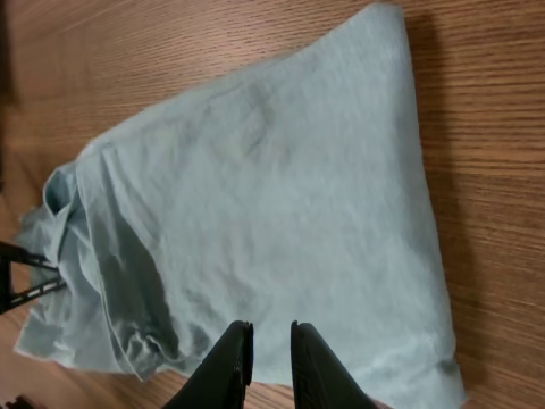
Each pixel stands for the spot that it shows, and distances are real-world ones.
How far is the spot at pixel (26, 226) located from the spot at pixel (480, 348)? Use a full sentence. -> Between the spot at pixel (26, 226) and the spot at pixel (480, 348), the distance is 0.396 m.
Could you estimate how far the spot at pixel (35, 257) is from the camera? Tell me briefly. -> The spot at pixel (35, 257) sits 0.331 m from the camera.
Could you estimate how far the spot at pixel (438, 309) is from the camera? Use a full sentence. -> The distance from the camera to the spot at pixel (438, 309) is 0.162 m.
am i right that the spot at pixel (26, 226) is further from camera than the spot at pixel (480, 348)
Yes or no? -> Yes.
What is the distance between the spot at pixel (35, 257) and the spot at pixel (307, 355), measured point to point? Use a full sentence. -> The spot at pixel (35, 257) and the spot at pixel (307, 355) sit about 0.342 m from each other.
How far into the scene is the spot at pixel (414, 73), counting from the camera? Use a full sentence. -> The spot at pixel (414, 73) is at a depth of 0.159 m.
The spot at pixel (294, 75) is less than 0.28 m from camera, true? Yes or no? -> Yes.
